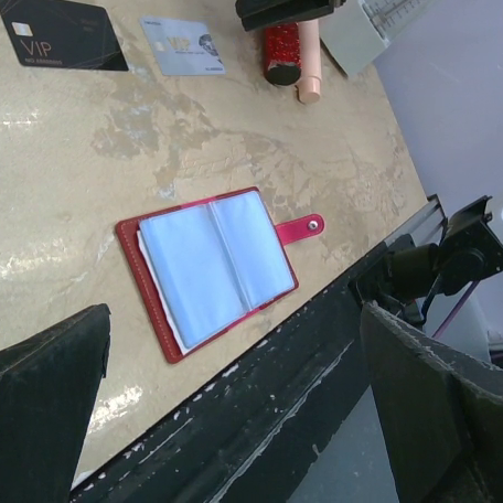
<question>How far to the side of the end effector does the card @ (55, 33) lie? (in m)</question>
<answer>Seen from the wrist camera, the card @ (55, 33) is offset from the fingertips by 0.130 m left.</answer>
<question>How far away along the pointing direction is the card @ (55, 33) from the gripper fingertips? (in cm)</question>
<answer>The forward offset of the card @ (55, 33) from the gripper's fingertips along the gripper's axis is 22.3 cm.</answer>
